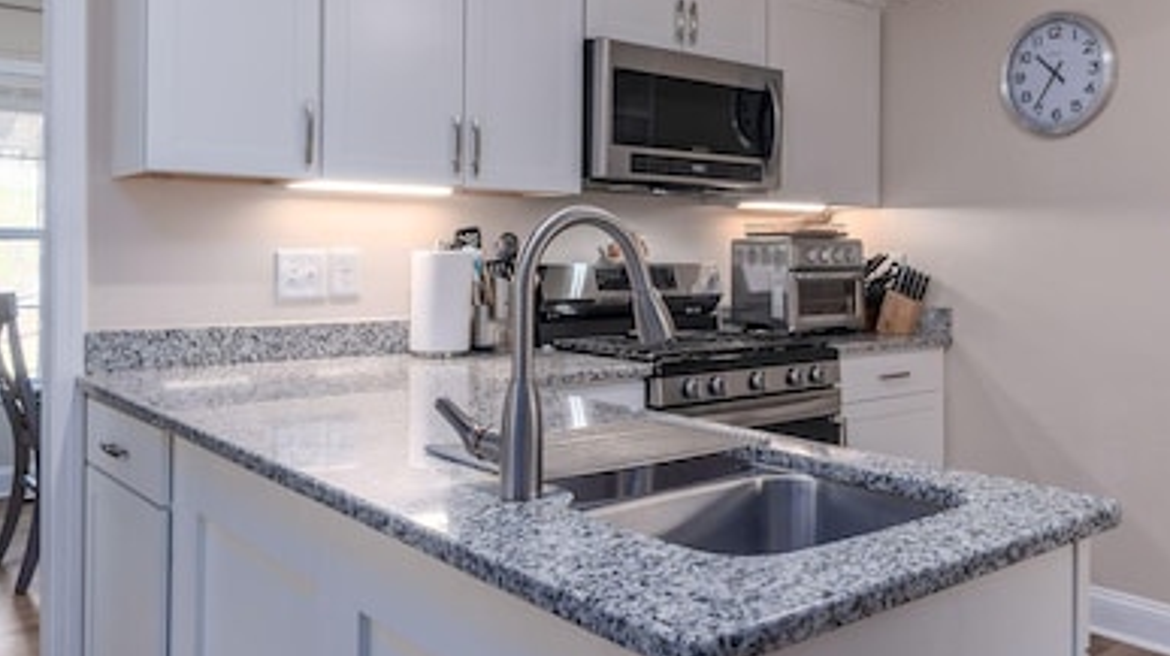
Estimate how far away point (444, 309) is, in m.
2.732
